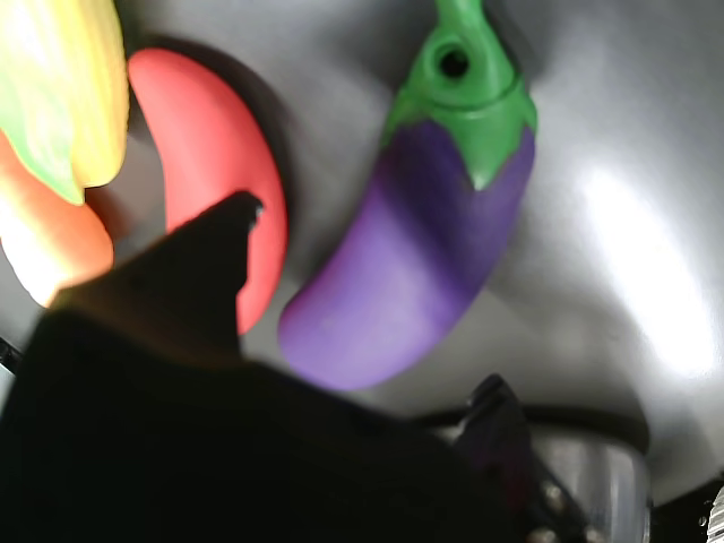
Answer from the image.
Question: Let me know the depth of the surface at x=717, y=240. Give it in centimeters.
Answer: I'd say 12.4 cm.

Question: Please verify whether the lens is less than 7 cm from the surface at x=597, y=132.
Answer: No

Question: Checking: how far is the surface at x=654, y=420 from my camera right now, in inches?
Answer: Roughly 8.4 in from the viewpoint.

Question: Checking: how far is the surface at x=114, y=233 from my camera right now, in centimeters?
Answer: 19.4 cm or so.

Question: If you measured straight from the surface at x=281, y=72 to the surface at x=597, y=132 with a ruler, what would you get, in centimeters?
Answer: About 8.8 cm.

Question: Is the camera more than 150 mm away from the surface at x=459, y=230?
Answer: No

